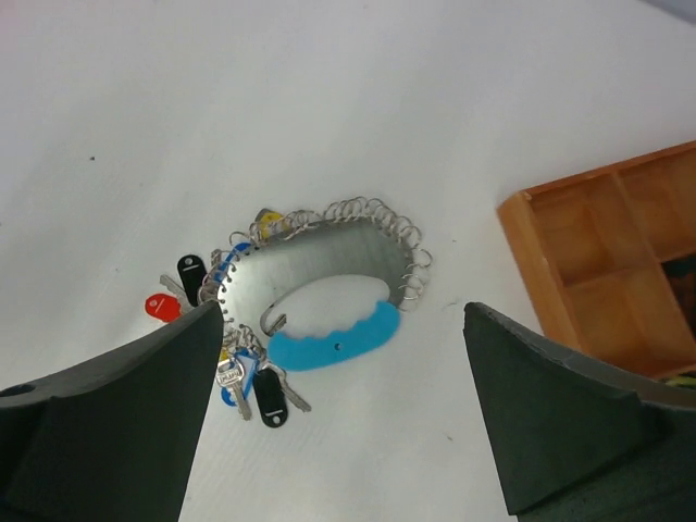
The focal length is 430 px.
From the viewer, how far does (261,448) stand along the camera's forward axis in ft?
1.136

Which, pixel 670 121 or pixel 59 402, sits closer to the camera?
pixel 59 402

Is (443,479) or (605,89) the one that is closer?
(443,479)

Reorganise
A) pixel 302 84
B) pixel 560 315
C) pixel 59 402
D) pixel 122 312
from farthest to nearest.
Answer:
pixel 302 84 > pixel 122 312 > pixel 560 315 > pixel 59 402

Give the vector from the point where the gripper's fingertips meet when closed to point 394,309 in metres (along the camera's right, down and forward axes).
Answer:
(0.042, 0.024, 0.221)

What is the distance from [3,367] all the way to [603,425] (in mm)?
439

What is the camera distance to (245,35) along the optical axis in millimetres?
424

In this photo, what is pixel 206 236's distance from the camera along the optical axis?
1.249 ft

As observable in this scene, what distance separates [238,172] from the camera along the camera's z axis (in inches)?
15.52

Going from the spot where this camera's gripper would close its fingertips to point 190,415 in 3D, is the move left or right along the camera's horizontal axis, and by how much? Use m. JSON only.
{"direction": "left", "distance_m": 0.043}

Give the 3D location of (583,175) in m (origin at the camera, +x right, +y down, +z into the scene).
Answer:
(0.197, -0.072, 0.352)

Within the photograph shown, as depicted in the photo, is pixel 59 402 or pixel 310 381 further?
pixel 310 381

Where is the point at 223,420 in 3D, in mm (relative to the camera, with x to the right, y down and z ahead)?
(-103, 131, 350)

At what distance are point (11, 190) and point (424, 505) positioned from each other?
1.491 feet

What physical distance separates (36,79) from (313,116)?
271 mm

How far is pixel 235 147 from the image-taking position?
0.399 m

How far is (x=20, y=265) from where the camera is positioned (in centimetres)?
37.0

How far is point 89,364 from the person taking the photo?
91 mm

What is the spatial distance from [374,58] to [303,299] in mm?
251

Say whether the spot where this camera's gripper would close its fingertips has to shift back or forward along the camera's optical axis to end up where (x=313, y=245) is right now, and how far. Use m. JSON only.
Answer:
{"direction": "forward", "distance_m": 0.232}

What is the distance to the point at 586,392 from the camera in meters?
0.074

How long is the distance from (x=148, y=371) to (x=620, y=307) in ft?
1.310

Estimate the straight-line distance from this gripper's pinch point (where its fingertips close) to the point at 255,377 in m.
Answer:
0.234

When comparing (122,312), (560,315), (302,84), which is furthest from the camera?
(302,84)

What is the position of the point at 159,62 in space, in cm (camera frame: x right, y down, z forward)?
(-18.6, -19.7, 41.5)

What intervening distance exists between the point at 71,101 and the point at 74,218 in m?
0.118

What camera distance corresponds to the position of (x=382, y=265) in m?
0.380
